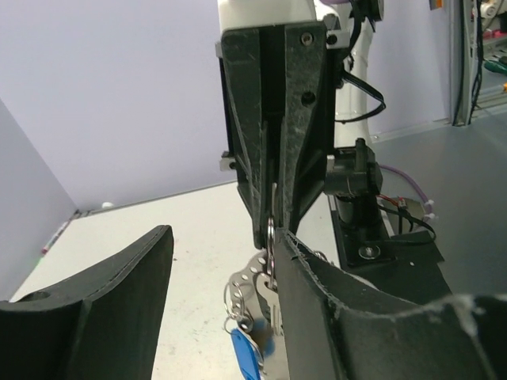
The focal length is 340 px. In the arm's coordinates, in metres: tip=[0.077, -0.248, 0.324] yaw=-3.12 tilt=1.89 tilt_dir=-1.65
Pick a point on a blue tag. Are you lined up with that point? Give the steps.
Blue tag: pixel (246, 356)
Where the gripper would land if it went straight down: (259, 319)
Offset right in the image ≈ -0.013 m
Offset up in the image ≈ -0.007 m
Image right, in the arm's axes = (cos(yaw), sin(yaw)) = (cos(-3.12), sin(-3.12)) = (-1.000, -0.022)
Image up, in the arm's axes = (-sin(yaw), cos(yaw)) = (0.022, -1.000)
Move = offset right × image right + offset up × image up = -0.013 × (-1.000, -0.022) + (-0.007) × (0.022, -1.000) = (0.013, 0.007) m
Goal = tip + move = (0.077, -0.248) + (0.013, 0.007) = (0.090, -0.241) m
Distance to move = √(0.013² + 0.007²) = 0.015 m
Lined up (within 0.02 m)? 0.015 < 0.02, so yes
